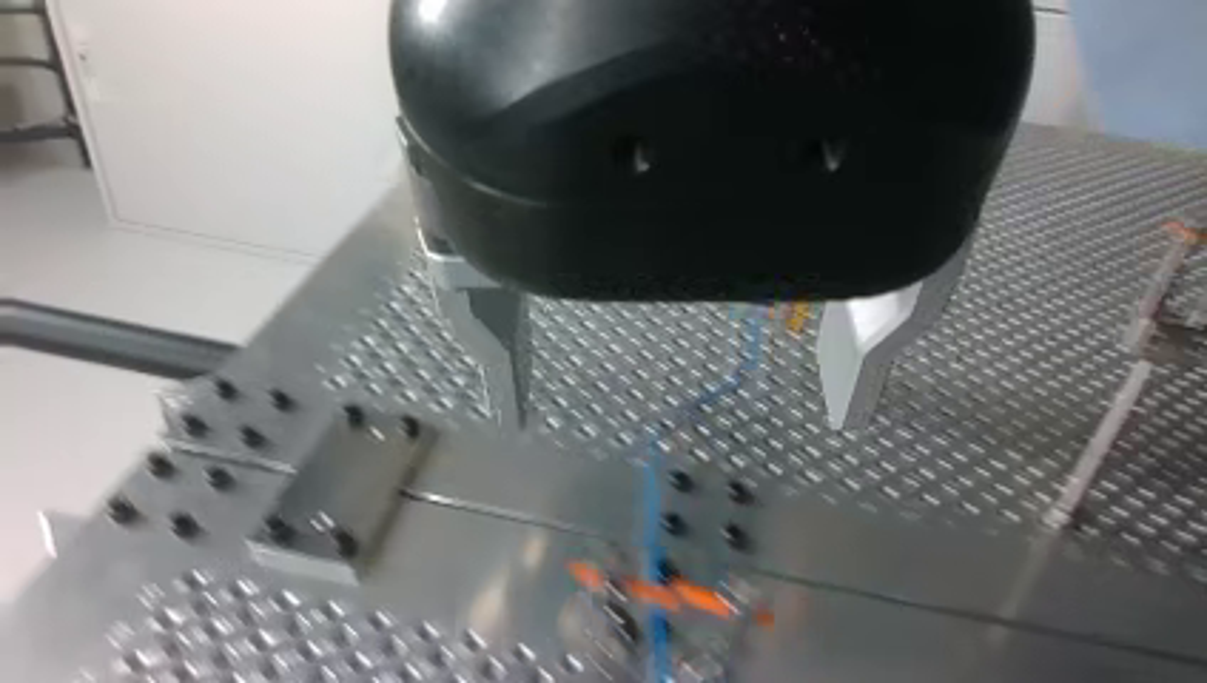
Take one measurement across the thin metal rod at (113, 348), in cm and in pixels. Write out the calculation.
Physical size ~ 2.8 cm
Edge pixels: (110, 366), (118, 321)
Apparent size = sqrt((118 - 110)**2 + (366 - 321)**2) = 46 px
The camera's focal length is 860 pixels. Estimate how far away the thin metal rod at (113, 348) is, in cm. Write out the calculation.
Distance = focal length * physical size / apparent size = 860 * 2.8 / 46 = 52.3 cm
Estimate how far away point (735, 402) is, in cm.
49.7
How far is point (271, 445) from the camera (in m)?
0.430
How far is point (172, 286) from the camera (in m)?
1.703
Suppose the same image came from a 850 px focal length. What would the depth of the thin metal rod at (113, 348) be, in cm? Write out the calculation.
Distance = focal length * physical size / apparent size = 850 * 2.8 / 46 = 51.7 cm
